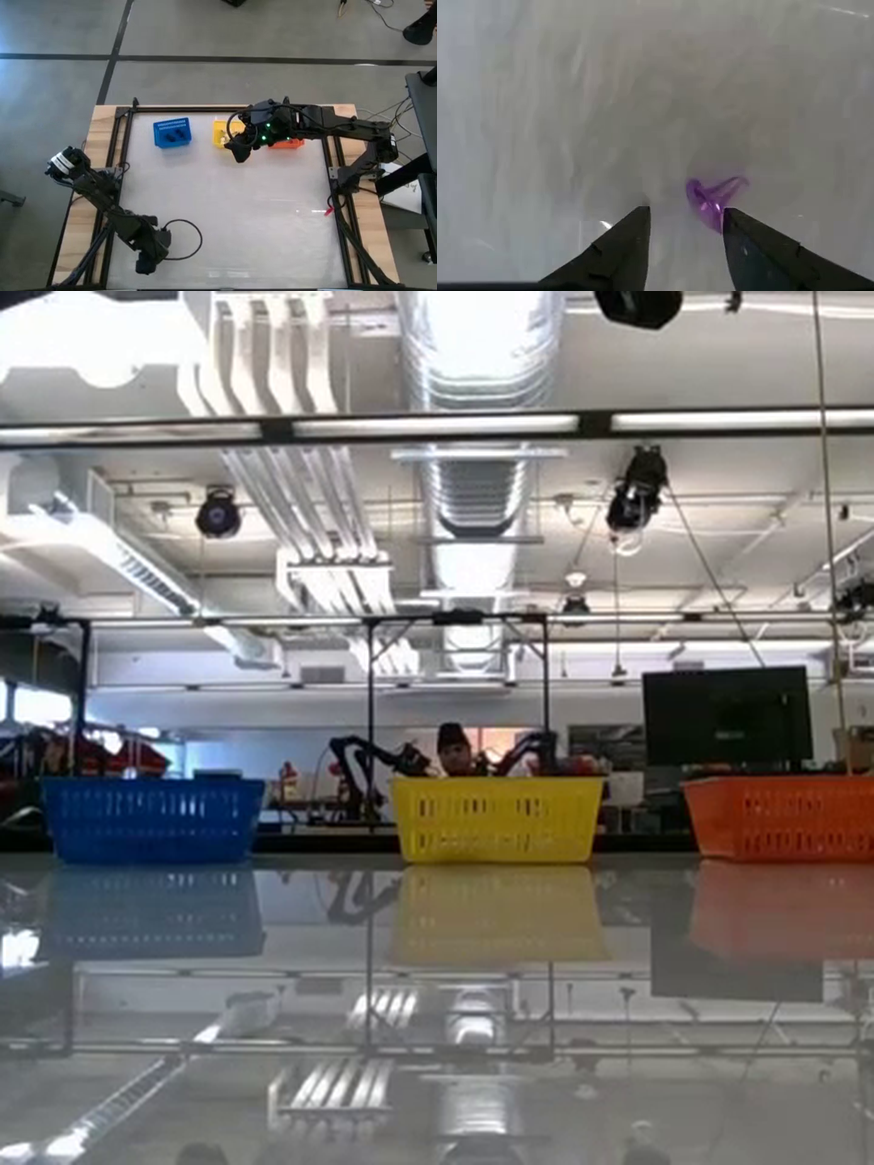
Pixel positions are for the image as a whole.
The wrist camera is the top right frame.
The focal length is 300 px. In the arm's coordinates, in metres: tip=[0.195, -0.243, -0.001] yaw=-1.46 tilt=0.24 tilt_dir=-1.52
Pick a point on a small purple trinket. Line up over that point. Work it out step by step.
Small purple trinket: pixel (715, 195)
Where the gripper would land: (683, 215)
Gap right in the picture ≈ 0.012 m
Gap up in the picture ≈ 0.007 m
Picture right, in the arm's axes = (cos(yaw), sin(yaw)) = (cos(-1.46), sin(-1.46)) = (0.111, -0.994)
Picture up, in the arm's axes = (-sin(yaw), cos(yaw)) = (0.994, 0.111)
Move = gap right × picture right + gap up × picture up = 0.012 × (0.111, -0.994) + 0.007 × (0.994, 0.111) = (0.008, -0.011) m
Target = tip + move = (0.195, -0.243) + (0.008, -0.011) = (0.203, -0.254) m
Distance to move = √(0.008² + (-0.011)²) = 0.014 m
Lined up already (within 0.02 m)? 0.014 < 0.02, so yes
